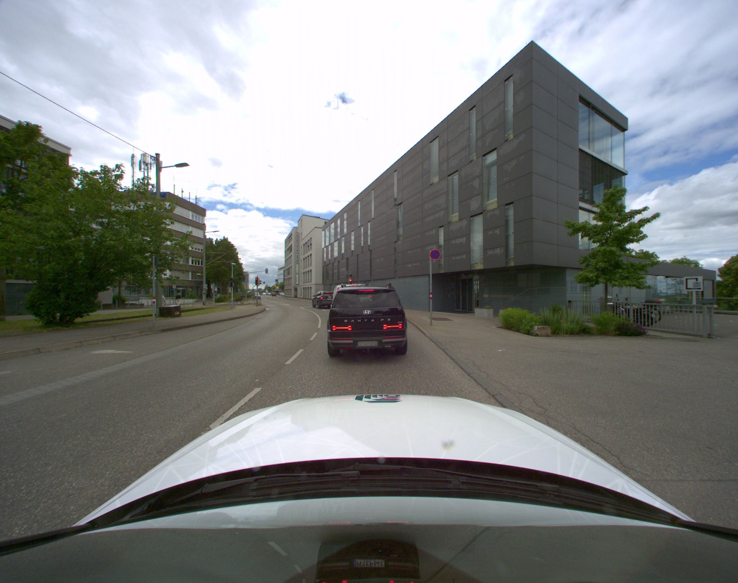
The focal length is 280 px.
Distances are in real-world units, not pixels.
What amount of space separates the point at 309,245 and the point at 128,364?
55890 mm

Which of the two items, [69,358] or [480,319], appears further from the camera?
[480,319]

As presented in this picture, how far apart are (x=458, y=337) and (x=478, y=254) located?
9093 millimetres

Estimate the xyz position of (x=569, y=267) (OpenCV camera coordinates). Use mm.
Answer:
(10497, -1190, 14883)

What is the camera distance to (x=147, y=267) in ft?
39.6

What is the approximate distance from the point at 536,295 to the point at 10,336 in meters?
22.5

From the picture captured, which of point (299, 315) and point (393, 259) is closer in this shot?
point (299, 315)

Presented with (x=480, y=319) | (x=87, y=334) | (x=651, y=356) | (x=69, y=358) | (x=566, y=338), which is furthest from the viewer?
(x=480, y=319)

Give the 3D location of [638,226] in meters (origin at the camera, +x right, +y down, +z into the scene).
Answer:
(8.60, -2.05, 9.00)

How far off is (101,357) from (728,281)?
72.2m

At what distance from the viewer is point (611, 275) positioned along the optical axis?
9.86 meters

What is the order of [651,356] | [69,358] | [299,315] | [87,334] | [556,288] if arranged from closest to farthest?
[651,356], [69,358], [87,334], [556,288], [299,315]

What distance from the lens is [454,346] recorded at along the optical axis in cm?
724

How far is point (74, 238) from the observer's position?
1046 cm

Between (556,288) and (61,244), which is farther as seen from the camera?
(556,288)

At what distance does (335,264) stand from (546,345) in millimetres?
36856

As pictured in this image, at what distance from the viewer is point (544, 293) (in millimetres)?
15858

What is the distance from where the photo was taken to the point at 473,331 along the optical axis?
9.77 m

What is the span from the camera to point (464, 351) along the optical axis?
649cm

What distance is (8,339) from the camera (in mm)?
8283

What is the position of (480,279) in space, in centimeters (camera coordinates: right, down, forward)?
(755, -71, 1956)

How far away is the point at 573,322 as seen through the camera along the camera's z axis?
10142mm

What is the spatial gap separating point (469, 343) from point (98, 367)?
893cm
